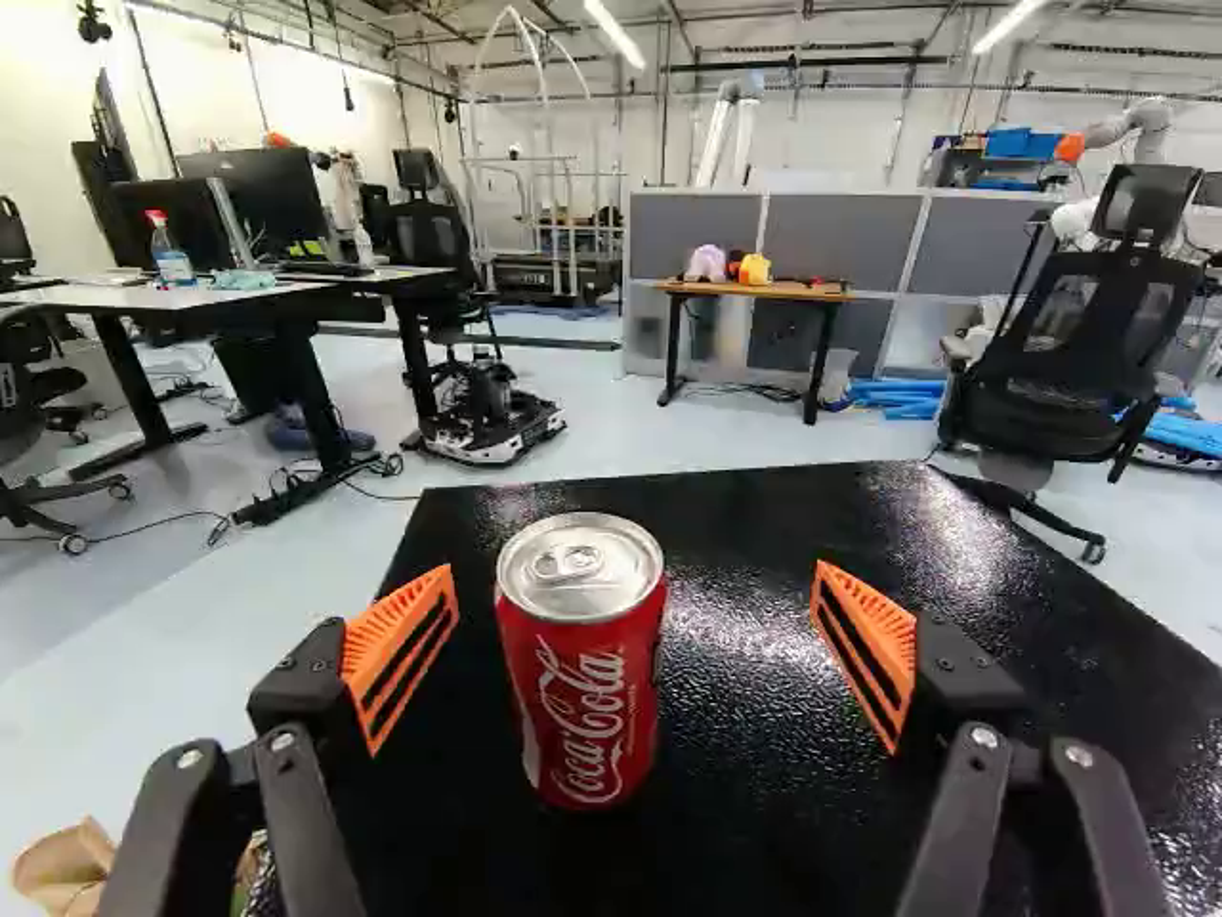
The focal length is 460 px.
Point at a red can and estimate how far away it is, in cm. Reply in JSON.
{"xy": [579, 574], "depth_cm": 15.7}
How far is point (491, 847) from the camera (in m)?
0.168
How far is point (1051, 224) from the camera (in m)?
1.856
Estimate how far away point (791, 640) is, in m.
0.257
